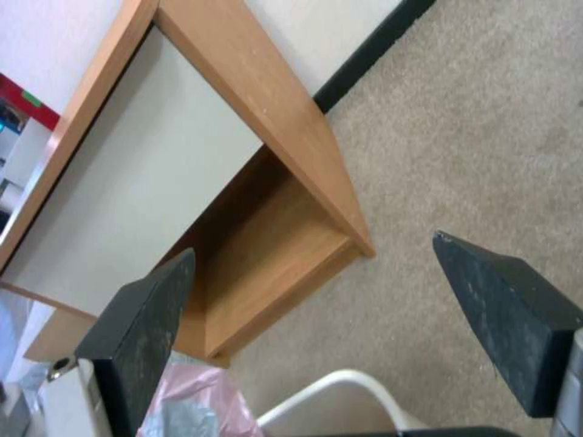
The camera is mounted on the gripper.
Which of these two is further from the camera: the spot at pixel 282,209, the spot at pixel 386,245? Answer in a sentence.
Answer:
Of the spot at pixel 282,209 and the spot at pixel 386,245, the one with the larger depth is the spot at pixel 282,209.
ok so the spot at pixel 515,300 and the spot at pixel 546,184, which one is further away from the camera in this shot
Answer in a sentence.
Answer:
In this photo, of the spot at pixel 515,300 and the spot at pixel 546,184, the more distant one is the spot at pixel 546,184.
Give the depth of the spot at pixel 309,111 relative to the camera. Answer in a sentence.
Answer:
In this image, the depth of the spot at pixel 309,111 is roughly 59.2 cm.
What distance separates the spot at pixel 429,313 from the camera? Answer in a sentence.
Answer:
From the lens, the spot at pixel 429,313 is about 43.8 cm away.
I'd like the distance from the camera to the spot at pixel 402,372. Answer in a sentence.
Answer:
The image puts the spot at pixel 402,372 at a depth of 43.1 cm.
